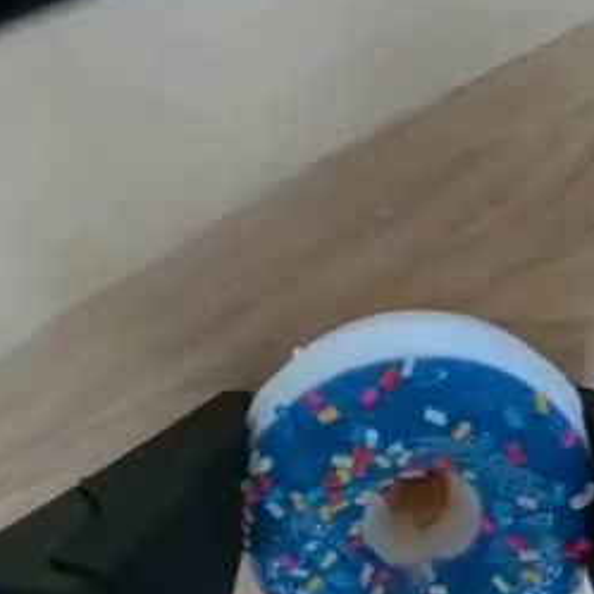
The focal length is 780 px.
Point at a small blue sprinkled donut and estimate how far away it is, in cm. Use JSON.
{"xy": [418, 401], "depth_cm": 8.9}
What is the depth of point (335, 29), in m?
0.095
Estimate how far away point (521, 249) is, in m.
0.105
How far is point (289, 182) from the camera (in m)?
0.103
